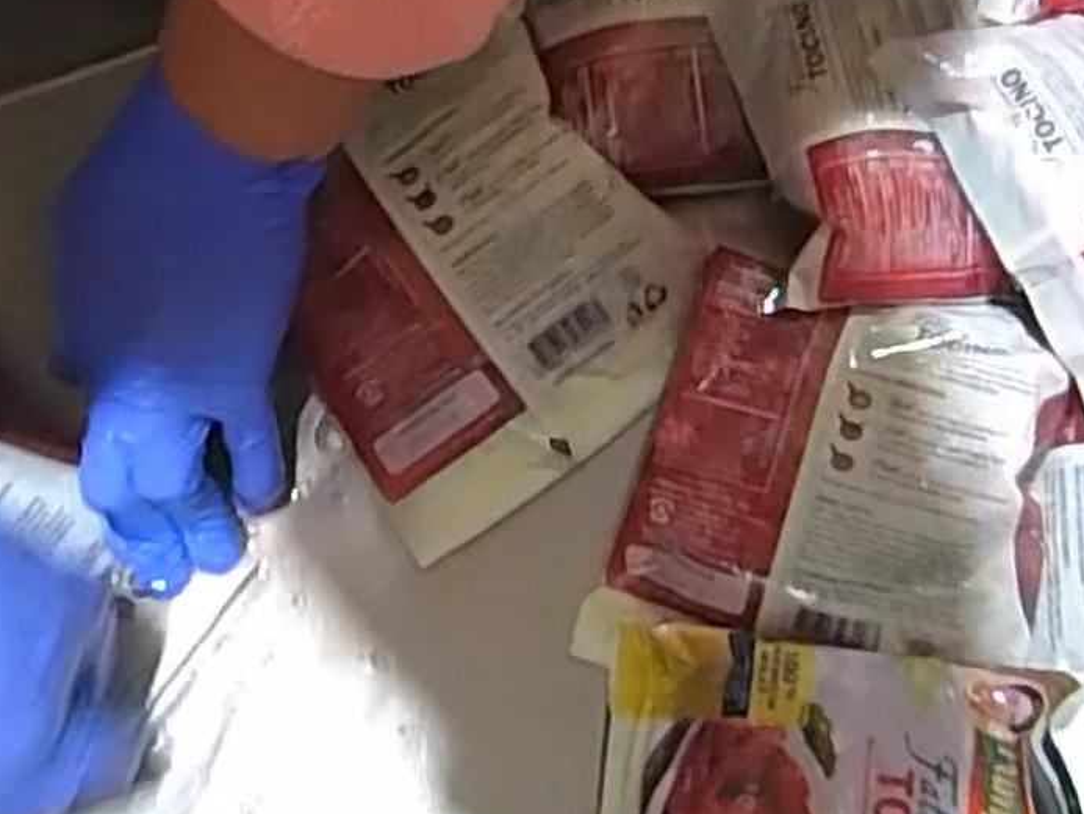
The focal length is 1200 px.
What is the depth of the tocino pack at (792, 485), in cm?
40.6
